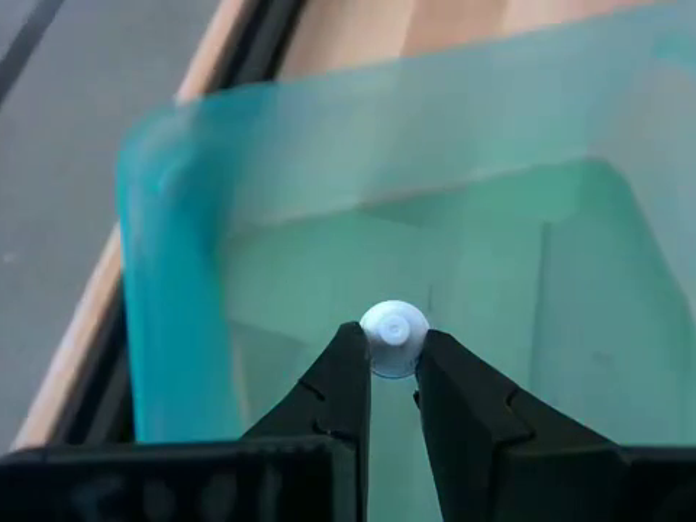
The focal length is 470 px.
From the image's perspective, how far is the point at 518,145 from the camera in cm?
19.3

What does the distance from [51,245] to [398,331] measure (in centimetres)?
132.7

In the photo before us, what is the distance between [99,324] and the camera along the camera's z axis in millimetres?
166

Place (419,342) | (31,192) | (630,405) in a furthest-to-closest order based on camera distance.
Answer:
(31,192) > (630,405) > (419,342)

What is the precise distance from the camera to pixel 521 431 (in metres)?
0.061

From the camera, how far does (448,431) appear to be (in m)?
0.080

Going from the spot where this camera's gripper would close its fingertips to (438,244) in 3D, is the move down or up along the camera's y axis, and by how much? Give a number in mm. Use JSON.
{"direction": "up", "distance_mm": 27}

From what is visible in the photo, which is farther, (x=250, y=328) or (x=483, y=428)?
(x=250, y=328)

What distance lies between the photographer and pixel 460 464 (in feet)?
0.247

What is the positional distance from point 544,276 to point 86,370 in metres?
0.167

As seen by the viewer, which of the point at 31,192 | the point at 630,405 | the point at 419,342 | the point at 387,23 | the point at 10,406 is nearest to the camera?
the point at 419,342

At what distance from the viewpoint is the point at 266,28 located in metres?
0.213

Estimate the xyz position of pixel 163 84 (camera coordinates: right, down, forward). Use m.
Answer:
(-0.522, -0.498, 1.336)

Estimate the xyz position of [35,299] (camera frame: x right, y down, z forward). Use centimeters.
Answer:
(-75.7, 9.3, 114.0)

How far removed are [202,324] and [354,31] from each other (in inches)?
6.11

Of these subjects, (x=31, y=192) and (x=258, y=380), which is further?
(x=31, y=192)

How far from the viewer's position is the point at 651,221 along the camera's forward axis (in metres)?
0.182

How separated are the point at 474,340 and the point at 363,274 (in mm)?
48

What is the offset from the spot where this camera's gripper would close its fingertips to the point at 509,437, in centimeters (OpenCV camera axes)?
(0.9, 0.3, -4.9)

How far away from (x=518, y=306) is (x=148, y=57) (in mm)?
1491

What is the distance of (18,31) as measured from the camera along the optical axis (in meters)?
1.446

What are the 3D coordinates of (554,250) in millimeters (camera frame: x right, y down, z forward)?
(80, -4, 180)

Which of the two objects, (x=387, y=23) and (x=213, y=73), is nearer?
(x=213, y=73)

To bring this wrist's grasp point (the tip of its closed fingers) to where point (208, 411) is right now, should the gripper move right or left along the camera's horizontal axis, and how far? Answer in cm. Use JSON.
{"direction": "left", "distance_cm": 5.6}

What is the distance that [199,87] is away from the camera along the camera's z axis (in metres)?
0.203

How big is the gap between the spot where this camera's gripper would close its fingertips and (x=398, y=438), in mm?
65

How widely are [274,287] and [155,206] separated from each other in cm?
5.6
